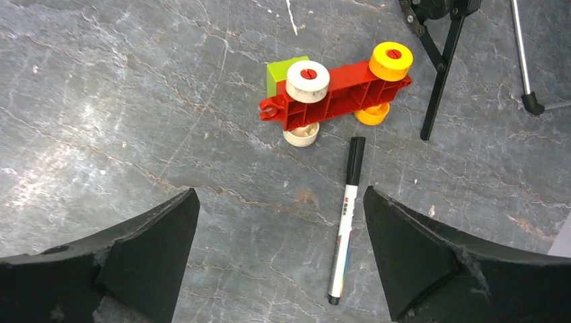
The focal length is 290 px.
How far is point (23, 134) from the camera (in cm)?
19.2
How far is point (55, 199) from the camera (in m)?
0.197
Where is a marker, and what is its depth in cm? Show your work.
Position in the image: (357, 140)
Edge pixels: (334, 305), (358, 137)
Apparent span = sqrt((358 - 334)^2 + (305 - 137)^2) = 170 px
Actual span ≈ 14.0 cm
Depth = focal length * actual span / apparent span = 290 * 14.0 / 170 = 23.9 cm
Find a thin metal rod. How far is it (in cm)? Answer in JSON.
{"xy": [518, 27], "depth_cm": 28.8}
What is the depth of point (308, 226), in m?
0.241
